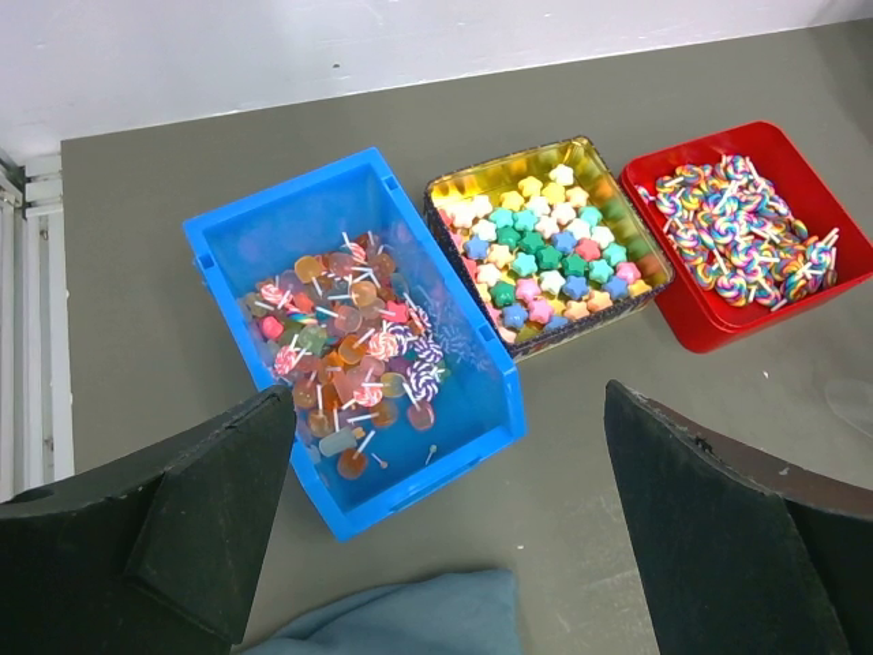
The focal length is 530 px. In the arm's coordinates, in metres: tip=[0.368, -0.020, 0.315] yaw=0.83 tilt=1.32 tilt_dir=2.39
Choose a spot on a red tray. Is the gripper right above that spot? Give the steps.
Red tray: pixel (704, 324)
Where the gripper would land: (423, 516)
Offset right in the picture: about 0.233 m
Offset up in the picture: about 0.152 m
Picture right, in the arm's axes = (cos(yaw), sin(yaw)) = (cos(0.83), sin(0.83)) = (0.675, 0.738)
Picture up, in the arm's axes = (-sin(yaw), cos(yaw)) = (-0.738, 0.675)
Move = offset right * picture right + offset up * picture up = 0.233 * (0.675, 0.738) + 0.152 * (-0.738, 0.675) = (0.045, 0.275) m
Target = tip + move = (0.368, -0.020) + (0.045, 0.275) = (0.413, 0.255) m
Distance to move = sqrt(0.045^2 + 0.275^2) = 0.279 m
Lined up (within 0.02 m)? 0.279 >= 0.02, so no
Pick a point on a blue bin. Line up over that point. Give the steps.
Blue bin: pixel (250, 239)
Where the gripper would land: (423, 516)
Offset right in the picture: about -0.138 m
Offset up in the picture: about 0.186 m
Picture right, in the arm's axes = (cos(yaw), sin(yaw)) = (cos(0.83), sin(0.83)) = (0.675, 0.738)
Picture up, in the arm's axes = (-sin(yaw), cos(yaw)) = (-0.738, 0.675)
Move = offset right * picture right + offset up * picture up = -0.138 * (0.675, 0.738) + 0.186 * (-0.738, 0.675) = (-0.230, 0.024) m
Target = tip + move = (0.368, -0.020) + (-0.230, 0.024) = (0.138, 0.004) m
Distance to move = sqrt((-0.230)^2 + 0.024^2) = 0.231 m
Lined up before moving (within 0.02 m)? 0.231 >= 0.02, so no
